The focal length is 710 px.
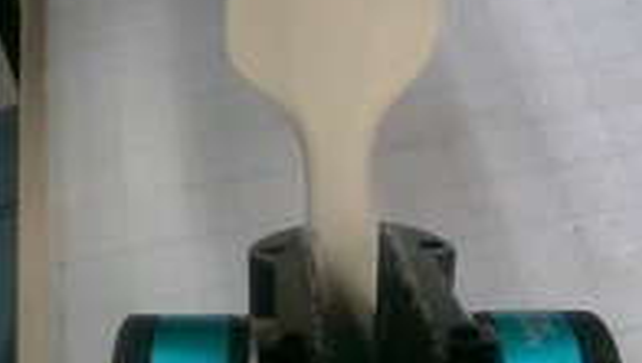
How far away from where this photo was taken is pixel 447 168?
243 mm

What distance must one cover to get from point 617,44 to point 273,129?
0.416 ft

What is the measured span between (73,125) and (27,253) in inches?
2.07

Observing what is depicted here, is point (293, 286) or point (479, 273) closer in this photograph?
point (293, 286)

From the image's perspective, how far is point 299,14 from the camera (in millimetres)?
125

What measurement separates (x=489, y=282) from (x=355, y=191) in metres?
0.128

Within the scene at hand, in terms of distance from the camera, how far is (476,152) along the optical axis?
0.807ft

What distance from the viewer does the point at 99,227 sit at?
0.239 meters

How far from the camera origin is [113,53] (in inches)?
11.13

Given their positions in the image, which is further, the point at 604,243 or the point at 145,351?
the point at 604,243

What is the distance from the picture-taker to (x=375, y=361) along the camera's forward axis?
0.305 ft

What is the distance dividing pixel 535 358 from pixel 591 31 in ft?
0.738

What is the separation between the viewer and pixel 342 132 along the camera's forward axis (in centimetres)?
11.0

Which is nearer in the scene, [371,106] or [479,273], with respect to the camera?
[371,106]

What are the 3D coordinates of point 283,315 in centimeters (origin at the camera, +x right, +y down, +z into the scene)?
(-0.4, 1.5, 7.7)

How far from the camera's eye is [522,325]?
7.6cm

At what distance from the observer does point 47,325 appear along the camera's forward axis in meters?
0.219

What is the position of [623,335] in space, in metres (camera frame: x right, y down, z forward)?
(0.087, 0.045, 0.207)

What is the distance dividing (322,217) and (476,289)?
0.425 ft

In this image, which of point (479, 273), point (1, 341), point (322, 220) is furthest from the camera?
point (1, 341)

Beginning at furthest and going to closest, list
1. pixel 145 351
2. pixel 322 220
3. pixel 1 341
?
pixel 1 341 → pixel 322 220 → pixel 145 351

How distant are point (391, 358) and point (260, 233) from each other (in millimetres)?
149

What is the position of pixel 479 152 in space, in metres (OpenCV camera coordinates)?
(0.053, -0.009, 0.246)
